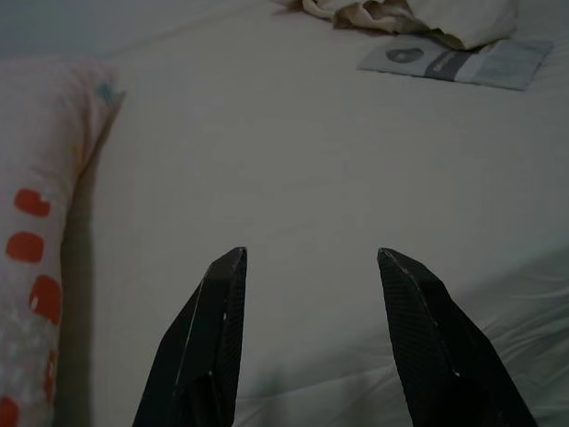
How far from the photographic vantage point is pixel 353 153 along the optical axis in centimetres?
40.2

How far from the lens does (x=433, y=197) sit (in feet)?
1.103

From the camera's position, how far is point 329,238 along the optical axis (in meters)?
0.319

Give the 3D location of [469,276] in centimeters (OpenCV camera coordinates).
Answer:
(13.8, 4.7, 27.8)

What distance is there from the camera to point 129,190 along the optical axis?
42.1cm

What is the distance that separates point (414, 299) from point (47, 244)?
0.262 meters

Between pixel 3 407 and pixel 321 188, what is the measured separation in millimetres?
282

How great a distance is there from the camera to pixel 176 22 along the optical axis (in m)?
0.896

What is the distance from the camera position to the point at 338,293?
0.282 meters

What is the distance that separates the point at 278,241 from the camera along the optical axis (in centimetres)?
32.5

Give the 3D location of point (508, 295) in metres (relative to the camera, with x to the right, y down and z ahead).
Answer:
(0.169, 0.062, 0.280)

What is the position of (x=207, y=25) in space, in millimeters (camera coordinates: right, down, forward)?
(-182, -442, 862)

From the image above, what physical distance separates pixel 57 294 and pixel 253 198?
0.187 metres

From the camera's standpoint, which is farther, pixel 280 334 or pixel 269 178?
pixel 269 178

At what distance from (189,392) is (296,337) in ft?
0.674

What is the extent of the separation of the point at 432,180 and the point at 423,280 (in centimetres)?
28.6

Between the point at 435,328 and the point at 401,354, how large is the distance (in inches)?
0.79

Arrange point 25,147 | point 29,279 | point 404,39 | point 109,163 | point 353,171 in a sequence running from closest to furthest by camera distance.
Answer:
point 29,279, point 25,147, point 353,171, point 109,163, point 404,39

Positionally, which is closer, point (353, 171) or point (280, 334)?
point (280, 334)

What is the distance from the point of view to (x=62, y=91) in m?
0.418

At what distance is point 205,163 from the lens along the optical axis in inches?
17.05

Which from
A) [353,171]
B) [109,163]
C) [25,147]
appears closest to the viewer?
[25,147]

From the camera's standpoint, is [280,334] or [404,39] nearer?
[280,334]
